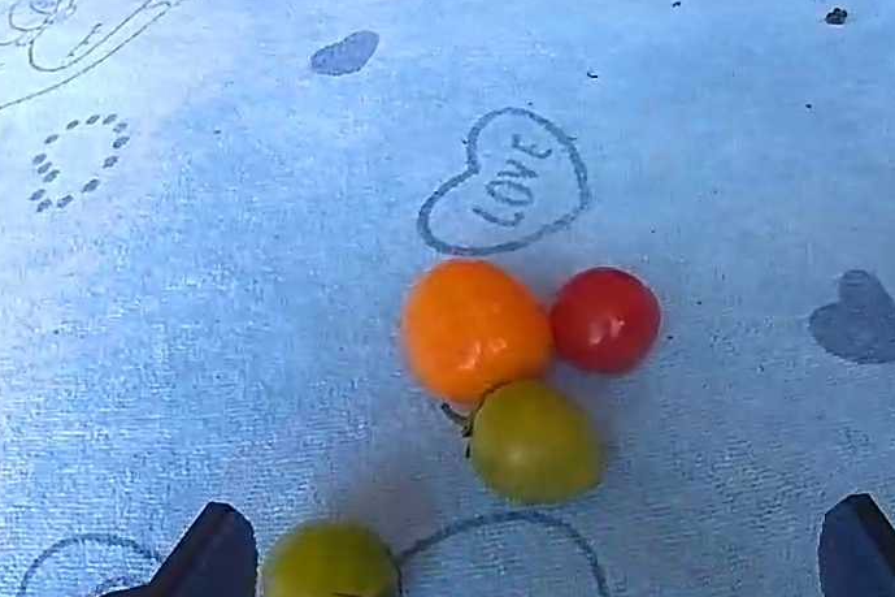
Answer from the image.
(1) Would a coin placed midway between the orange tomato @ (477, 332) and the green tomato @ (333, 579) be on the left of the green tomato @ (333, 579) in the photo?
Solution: No
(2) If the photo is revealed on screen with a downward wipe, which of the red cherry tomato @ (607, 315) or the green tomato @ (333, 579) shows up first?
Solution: The red cherry tomato
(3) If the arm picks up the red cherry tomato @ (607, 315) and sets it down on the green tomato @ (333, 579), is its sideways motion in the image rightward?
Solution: No
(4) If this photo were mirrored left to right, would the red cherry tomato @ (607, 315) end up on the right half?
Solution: No
